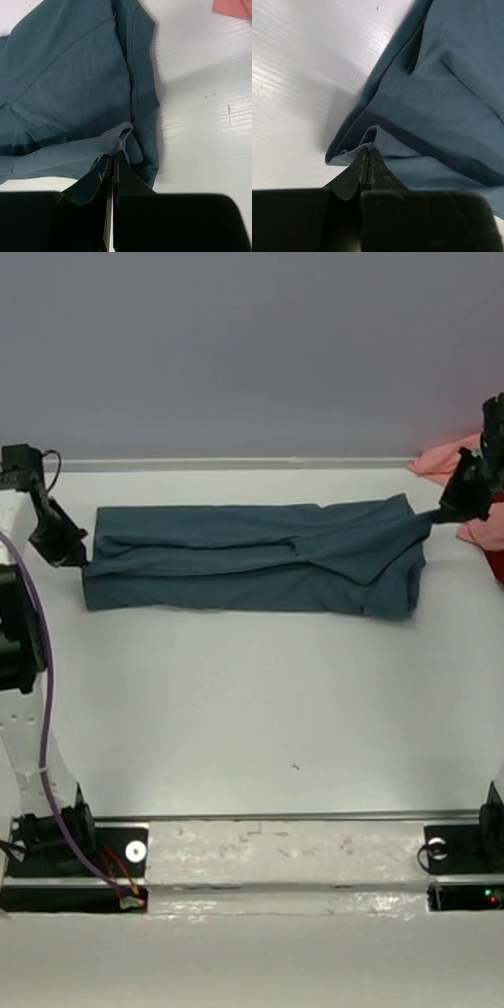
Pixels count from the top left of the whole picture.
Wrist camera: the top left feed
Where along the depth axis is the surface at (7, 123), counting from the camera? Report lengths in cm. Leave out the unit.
33.5
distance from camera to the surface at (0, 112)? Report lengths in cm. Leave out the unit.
33.3
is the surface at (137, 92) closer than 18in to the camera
yes
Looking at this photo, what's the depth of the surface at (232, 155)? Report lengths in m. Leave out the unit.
0.256
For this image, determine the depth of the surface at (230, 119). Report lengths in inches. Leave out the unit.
9.4
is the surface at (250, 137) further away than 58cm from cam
no
